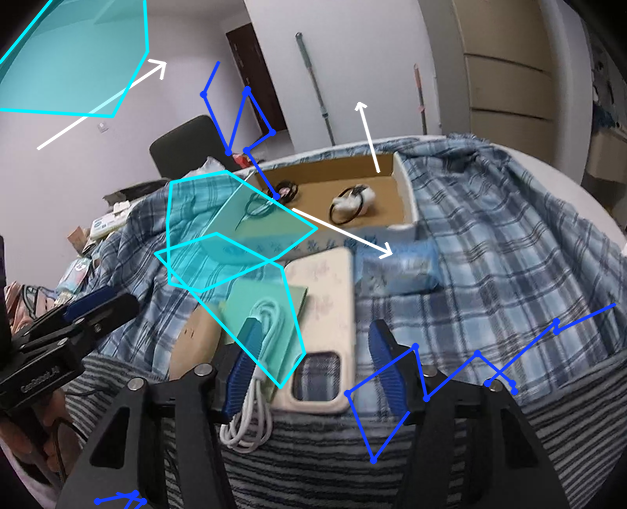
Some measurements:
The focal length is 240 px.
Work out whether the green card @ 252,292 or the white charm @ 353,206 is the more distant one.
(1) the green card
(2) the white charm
2
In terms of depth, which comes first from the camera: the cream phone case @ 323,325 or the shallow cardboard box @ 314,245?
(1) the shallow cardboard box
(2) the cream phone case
2
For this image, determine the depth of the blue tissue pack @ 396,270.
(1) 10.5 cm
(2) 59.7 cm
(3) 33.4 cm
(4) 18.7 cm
4
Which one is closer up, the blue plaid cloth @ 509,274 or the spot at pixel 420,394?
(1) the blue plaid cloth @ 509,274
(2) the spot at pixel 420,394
2
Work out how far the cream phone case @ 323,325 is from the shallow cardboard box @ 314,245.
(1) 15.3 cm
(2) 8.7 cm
2
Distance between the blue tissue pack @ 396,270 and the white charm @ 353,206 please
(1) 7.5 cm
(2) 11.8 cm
2
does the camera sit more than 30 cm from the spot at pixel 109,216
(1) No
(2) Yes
2
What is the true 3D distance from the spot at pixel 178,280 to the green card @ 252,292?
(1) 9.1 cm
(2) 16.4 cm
2
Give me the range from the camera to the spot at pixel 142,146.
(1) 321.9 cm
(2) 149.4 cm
2
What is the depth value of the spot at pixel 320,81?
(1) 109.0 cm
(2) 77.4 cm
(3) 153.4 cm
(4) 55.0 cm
1
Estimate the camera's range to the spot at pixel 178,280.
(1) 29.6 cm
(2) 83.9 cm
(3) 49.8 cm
1
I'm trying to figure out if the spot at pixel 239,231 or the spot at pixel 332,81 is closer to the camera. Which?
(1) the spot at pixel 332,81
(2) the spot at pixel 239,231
2
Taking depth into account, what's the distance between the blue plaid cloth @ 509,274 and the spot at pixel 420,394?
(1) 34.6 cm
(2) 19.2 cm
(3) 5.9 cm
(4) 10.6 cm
2
